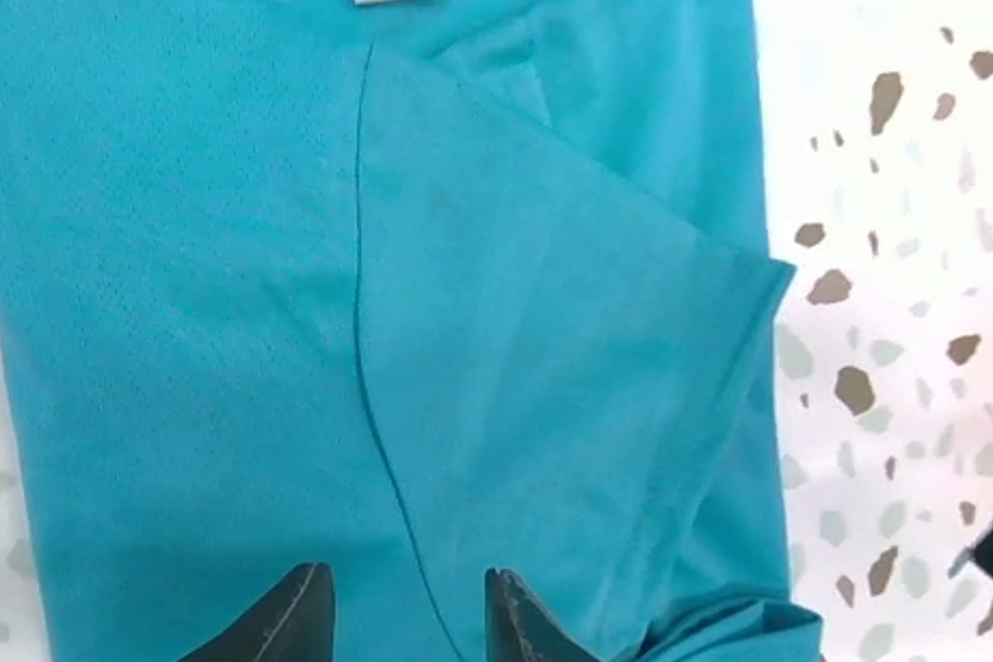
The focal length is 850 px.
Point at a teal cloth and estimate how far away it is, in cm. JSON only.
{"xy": [392, 295], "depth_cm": 21.8}
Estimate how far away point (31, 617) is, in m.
0.19
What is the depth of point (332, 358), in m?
0.21
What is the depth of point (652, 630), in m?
0.26
